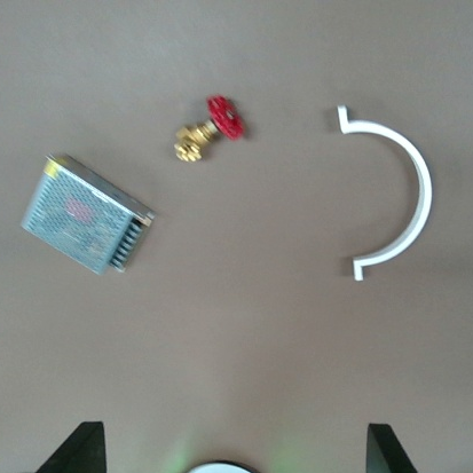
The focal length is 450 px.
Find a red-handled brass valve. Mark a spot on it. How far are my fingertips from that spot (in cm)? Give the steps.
Where the fingertips would meet: at (235, 447), depth ≈ 16.4 cm
Red-handled brass valve: at (226, 120), depth ≈ 46.7 cm
Ahead = object depth - fingertip depth = 46.7 - 16.4 = 30.3 cm
Right of the fingertips ≈ -2.9 cm
Down from the fingertips ≈ -23.0 cm
Total distance = sqrt(ahead^2 + right^2 + down^2) = sqrt(30.3^2 + (-2.9)^2 + (-23.0)^2) = 38.2 cm
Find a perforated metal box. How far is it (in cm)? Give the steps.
Pixel: (78, 212)
Opposite edges: (38, 187), (135, 246)
Span in pixels = sqrt((135 - 38)^2 + (246 - 187)^2) = 114 px
Physical span ≈ 13.1 cm
Distance = focal length * physical span / span in pixels = 450 * 13.1 / 114 = 51.7 cm
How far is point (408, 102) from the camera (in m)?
0.478
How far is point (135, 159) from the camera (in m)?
0.534
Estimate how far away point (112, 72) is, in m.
0.499
